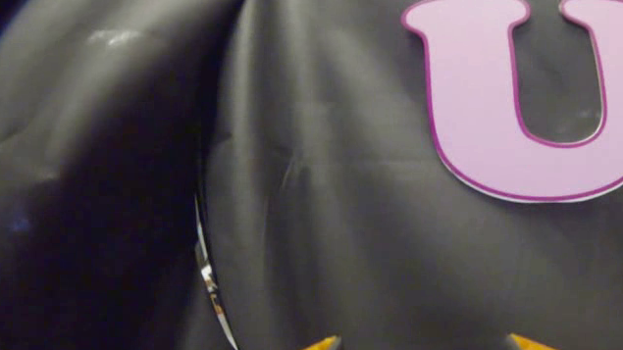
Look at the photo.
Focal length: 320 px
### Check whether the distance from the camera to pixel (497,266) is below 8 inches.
no

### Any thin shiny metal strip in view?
yes

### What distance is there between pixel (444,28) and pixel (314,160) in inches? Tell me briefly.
Looks like 9.2 inches.

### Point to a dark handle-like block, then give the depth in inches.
I can't tell, because I don't see any dark handle-like block.

